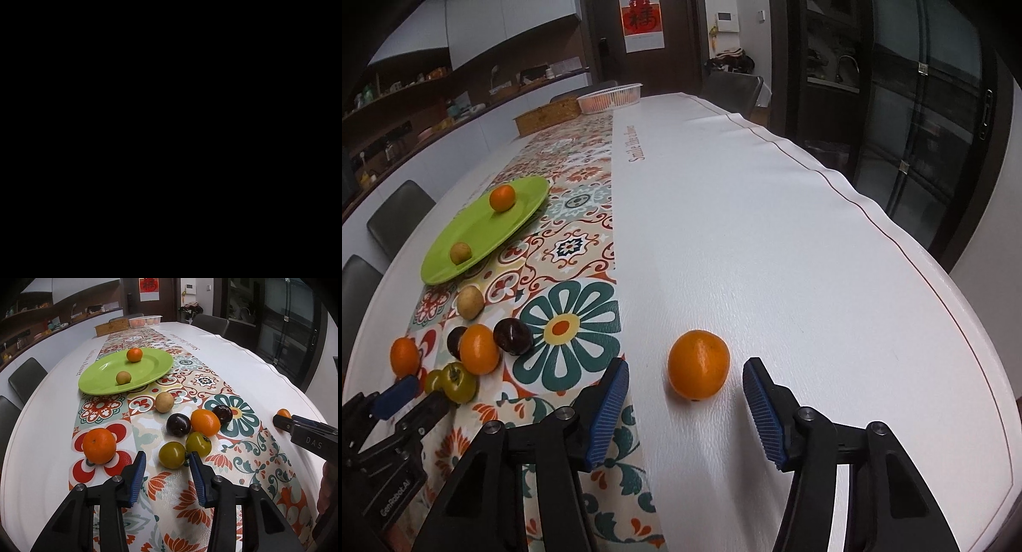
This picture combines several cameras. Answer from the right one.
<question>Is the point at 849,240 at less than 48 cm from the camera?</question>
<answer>Yes</answer>
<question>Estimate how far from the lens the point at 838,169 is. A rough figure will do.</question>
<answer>Approx. 172 cm</answer>
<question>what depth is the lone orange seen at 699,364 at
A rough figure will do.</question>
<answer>Approx. 12 cm</answer>
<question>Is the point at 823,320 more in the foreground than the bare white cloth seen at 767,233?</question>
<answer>Yes</answer>
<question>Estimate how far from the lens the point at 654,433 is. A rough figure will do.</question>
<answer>Approx. 12 cm</answer>
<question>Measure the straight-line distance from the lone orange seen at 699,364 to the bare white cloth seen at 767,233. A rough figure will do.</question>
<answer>Approx. 14 cm</answer>
